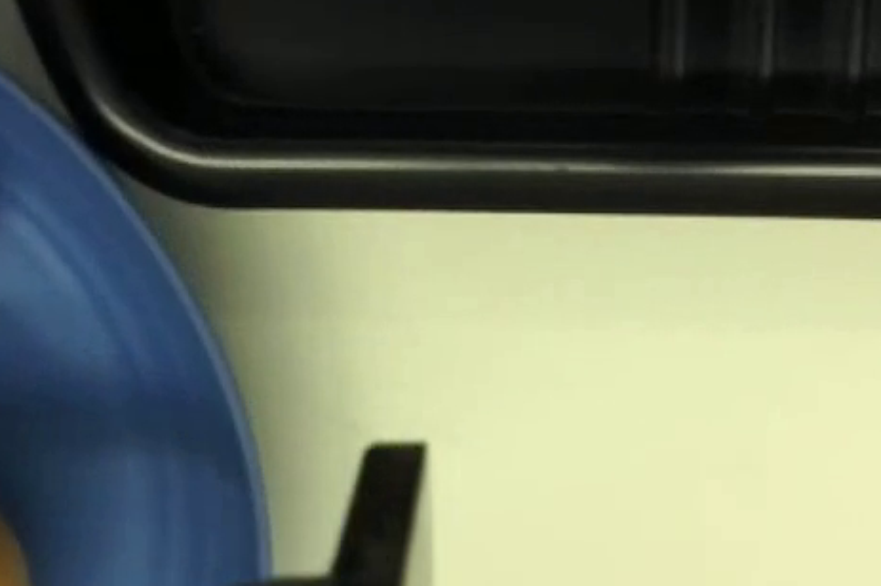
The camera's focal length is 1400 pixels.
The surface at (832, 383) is 0 centimeters above the table.
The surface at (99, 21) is 3 centimeters above the table.
